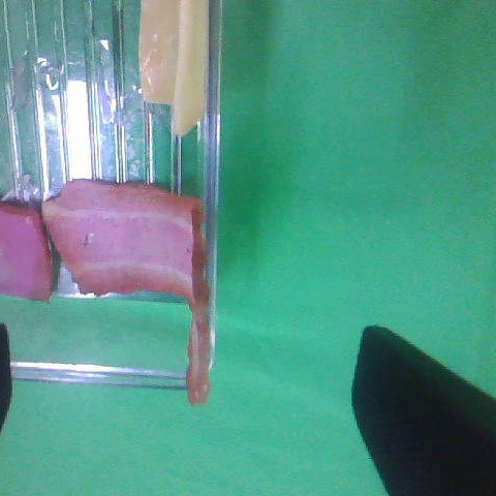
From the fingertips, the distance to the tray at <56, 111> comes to 5.0 inches.
